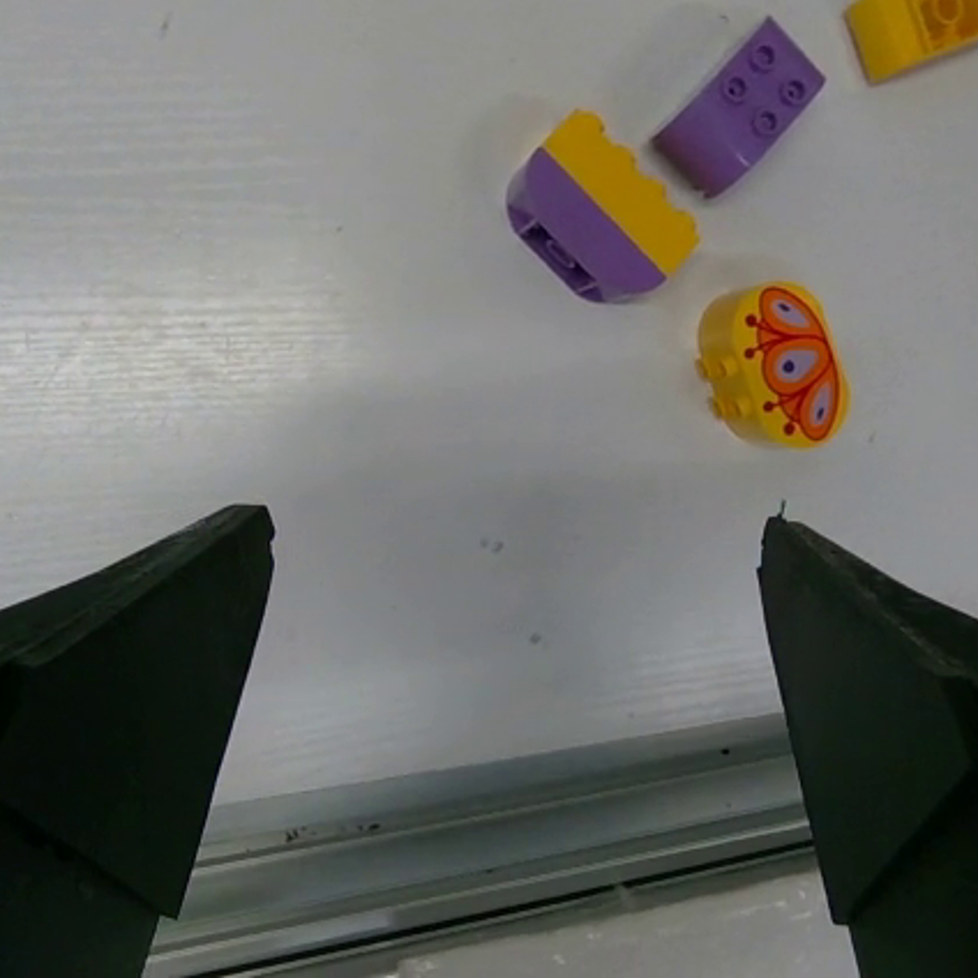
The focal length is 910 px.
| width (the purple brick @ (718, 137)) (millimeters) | 30 |
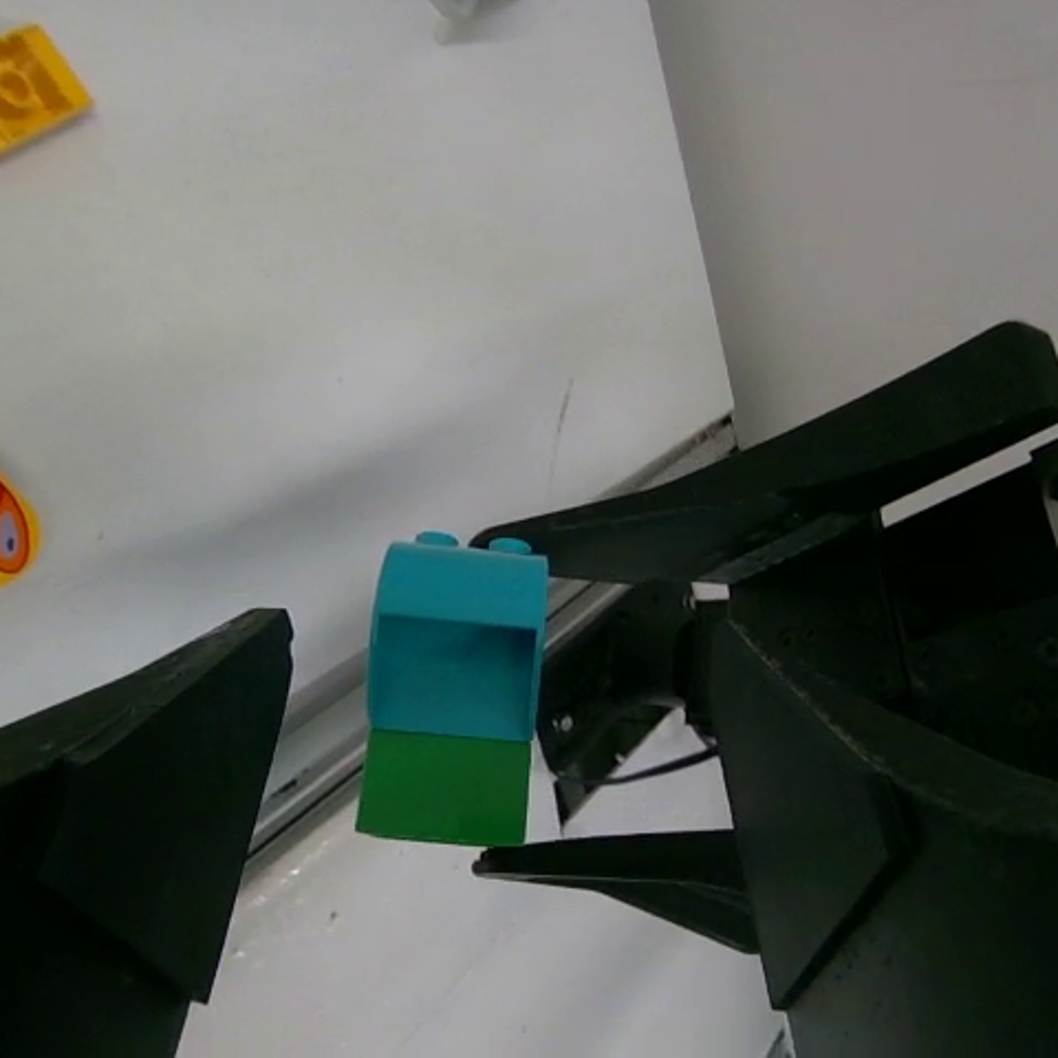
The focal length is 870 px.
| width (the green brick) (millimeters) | 20 |
